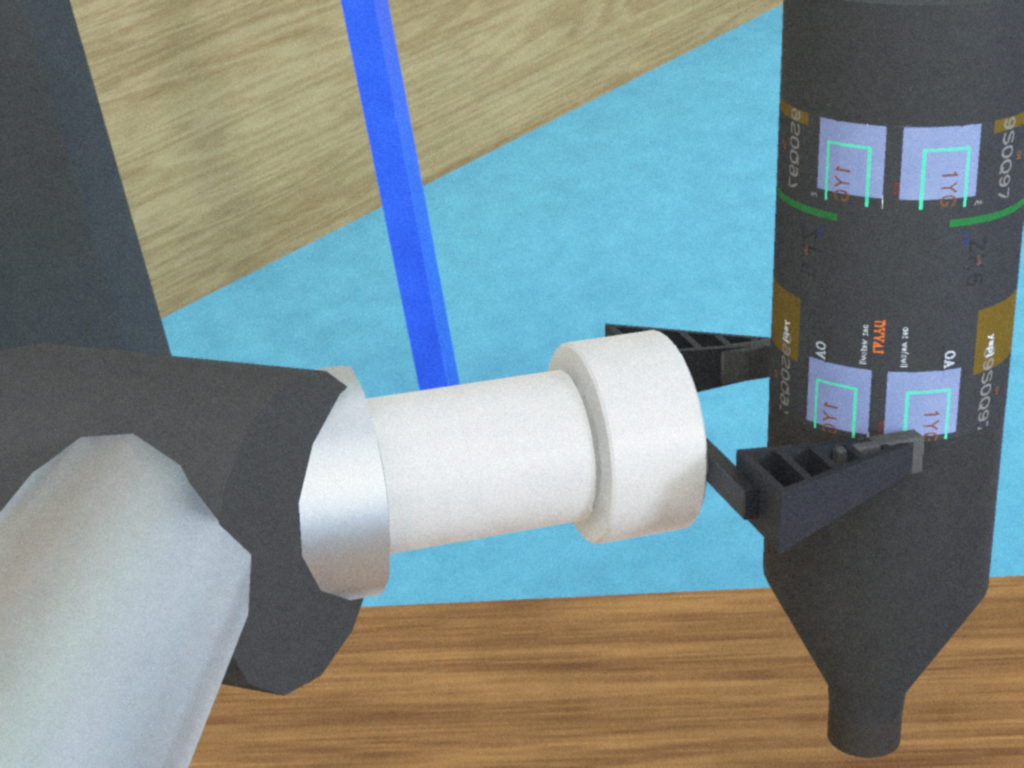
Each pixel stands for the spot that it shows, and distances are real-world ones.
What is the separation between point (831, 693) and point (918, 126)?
0.250m

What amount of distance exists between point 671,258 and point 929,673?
2171mm

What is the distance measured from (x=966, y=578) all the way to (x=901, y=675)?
0.053 meters

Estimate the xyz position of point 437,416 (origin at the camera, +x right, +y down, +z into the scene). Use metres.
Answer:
(-0.025, 0.011, 0.589)

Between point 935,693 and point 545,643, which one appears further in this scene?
point 545,643

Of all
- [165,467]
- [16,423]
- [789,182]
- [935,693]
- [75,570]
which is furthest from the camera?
[935,693]

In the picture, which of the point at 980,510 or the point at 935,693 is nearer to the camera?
the point at 980,510

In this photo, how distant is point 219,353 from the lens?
9.546 feet

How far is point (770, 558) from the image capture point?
0.676 m

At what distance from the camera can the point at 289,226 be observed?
317.7 cm

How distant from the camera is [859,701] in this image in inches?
27.31

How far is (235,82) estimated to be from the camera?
300.2 cm

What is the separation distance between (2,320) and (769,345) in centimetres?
66.5

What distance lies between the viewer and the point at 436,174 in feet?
11.089

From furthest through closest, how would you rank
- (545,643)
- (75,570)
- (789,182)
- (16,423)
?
(545,643) > (789,182) > (16,423) > (75,570)

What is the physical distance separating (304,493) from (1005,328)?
257 millimetres

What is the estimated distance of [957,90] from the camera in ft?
1.862

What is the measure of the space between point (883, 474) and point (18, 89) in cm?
68.8

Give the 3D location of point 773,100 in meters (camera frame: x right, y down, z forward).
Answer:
(0.525, -0.569, 3.474)

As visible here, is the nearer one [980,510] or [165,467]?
[165,467]

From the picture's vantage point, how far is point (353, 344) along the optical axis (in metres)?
2.870

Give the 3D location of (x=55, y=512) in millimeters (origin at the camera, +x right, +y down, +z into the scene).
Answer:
(-126, 35, 477)

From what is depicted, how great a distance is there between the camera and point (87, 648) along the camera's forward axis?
1.349 ft
